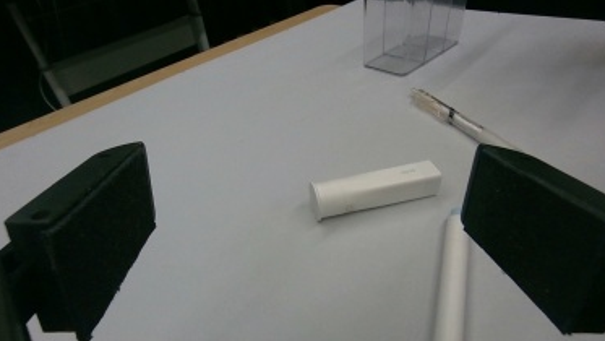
Set the gripper width for the cap: how wide is it?
=> 2.6 cm
Actual length of the cap, please.
A. 18.1 cm
B. 4.6 cm
C. 9.1 cm
D. 2.3 cm
=> C
How distant is the cap at [377, 190] from the marker at [448, 297]?
A. 13.2 cm
B. 21.4 cm
C. 8.1 cm
D. 5.0 cm
=> C
